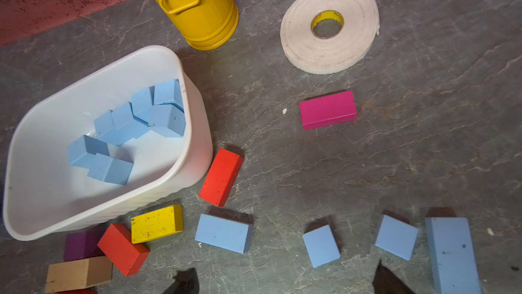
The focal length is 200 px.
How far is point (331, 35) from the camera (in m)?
0.26
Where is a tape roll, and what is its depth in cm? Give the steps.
Pixel: (320, 56)
Opposite edges: (280, 32), (377, 32)
Span in the image = 377 − 280 = 97 px
Physical span ≈ 12.1 cm
Distance from the camera = focal length × physical span ÷ span in the image = 200 × 12.1 ÷ 97 = 24.9 cm
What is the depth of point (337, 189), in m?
0.22
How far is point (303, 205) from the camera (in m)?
0.22
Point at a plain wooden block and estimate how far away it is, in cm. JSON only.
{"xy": [82, 273], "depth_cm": 22.8}
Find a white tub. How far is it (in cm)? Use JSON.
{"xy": [54, 199], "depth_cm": 26.9}
